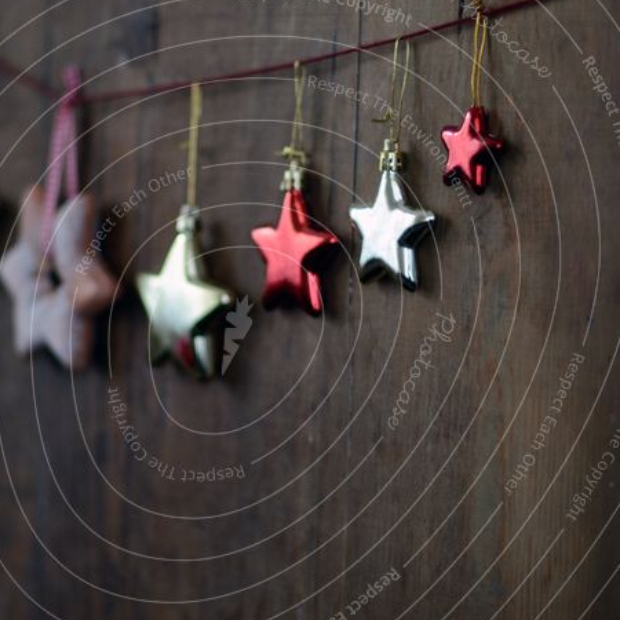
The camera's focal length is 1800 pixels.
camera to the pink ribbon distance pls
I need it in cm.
About 60.4 cm from the camera.
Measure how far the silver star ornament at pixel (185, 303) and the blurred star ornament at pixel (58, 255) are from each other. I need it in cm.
Straight line: 5.5 cm.
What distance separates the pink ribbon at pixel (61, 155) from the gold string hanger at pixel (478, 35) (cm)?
approx 15.1 cm
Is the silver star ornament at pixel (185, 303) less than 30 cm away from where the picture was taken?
no
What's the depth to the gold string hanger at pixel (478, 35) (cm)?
Its depth is about 53.4 cm.
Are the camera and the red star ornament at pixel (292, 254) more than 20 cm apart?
yes
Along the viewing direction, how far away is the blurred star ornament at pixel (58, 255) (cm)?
Looks like 59.5 cm.
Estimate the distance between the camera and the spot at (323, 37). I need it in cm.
Maybe 56.2 cm.
